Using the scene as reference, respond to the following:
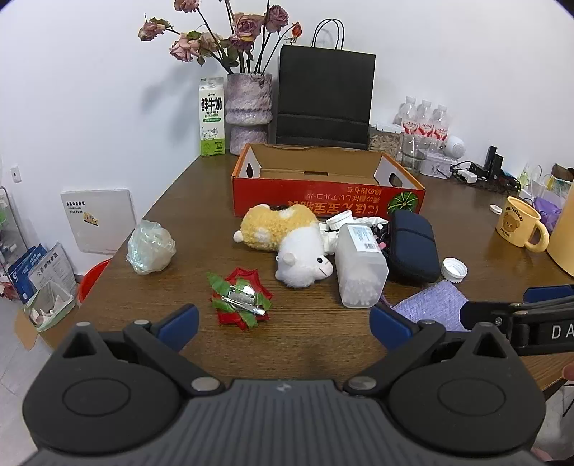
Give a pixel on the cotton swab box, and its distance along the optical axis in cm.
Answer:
(361, 264), 26.2 cm

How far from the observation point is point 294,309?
0.941ft

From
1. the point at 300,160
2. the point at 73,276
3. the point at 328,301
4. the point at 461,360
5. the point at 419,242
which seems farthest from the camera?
the point at 73,276

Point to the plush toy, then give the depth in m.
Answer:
(287, 244), 0.313 m

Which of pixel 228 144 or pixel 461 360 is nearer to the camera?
pixel 461 360

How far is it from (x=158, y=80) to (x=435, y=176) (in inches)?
37.36

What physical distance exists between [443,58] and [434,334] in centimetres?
96.1

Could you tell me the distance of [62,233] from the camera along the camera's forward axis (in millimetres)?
1046

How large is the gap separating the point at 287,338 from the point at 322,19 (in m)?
0.839

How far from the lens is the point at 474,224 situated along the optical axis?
482mm

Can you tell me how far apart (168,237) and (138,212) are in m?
0.811

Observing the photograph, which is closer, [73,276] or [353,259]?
[353,259]

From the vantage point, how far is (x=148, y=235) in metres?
0.293

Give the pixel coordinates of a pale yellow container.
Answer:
(563, 233)

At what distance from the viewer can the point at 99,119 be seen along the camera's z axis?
759 mm

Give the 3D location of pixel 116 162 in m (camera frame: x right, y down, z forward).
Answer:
(-0.653, -0.302, 0.858)

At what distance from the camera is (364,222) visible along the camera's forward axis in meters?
0.375

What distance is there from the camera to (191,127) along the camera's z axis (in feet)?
2.621

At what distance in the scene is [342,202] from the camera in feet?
1.411

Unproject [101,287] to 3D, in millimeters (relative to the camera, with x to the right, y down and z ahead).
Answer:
(-242, 62, 290)
